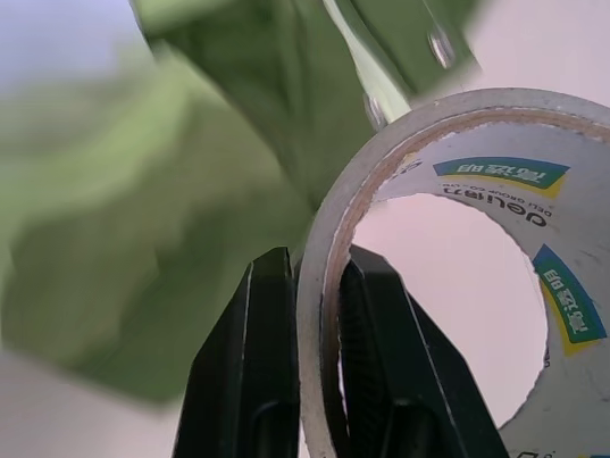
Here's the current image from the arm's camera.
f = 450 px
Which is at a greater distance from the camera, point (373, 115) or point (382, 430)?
point (373, 115)
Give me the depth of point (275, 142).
19.8 centimeters
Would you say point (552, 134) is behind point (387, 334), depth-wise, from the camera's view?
yes
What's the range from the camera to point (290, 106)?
20.5 centimeters
